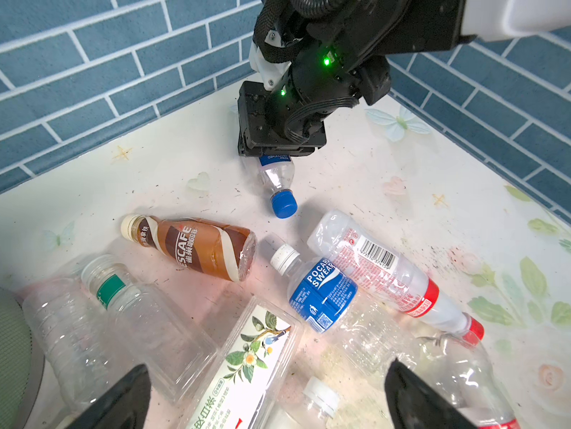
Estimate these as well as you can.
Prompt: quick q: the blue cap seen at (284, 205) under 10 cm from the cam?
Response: no

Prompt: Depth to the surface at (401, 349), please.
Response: 25.9 cm

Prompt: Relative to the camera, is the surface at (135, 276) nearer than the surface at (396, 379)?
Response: no

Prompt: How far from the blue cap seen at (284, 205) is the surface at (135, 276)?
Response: 20.7 cm

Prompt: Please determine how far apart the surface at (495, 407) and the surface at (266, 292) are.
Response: 22.9 cm

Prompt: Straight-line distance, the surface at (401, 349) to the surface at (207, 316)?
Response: 21.9 cm

